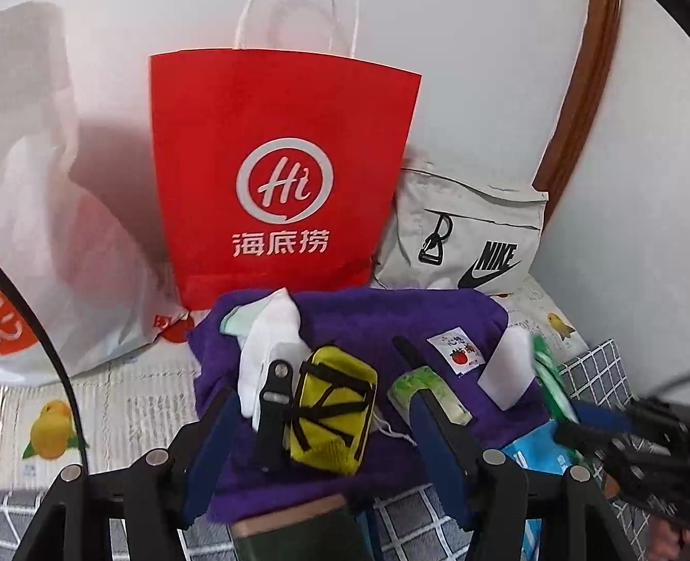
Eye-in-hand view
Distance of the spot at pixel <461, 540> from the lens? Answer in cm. 20.0
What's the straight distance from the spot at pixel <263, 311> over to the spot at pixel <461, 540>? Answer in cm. 28.6
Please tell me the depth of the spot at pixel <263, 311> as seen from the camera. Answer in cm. 28.4
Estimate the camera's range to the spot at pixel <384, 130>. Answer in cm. 26.3
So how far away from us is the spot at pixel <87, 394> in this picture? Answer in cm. 21.9
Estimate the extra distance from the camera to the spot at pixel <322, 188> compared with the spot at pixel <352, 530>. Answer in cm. 12.8
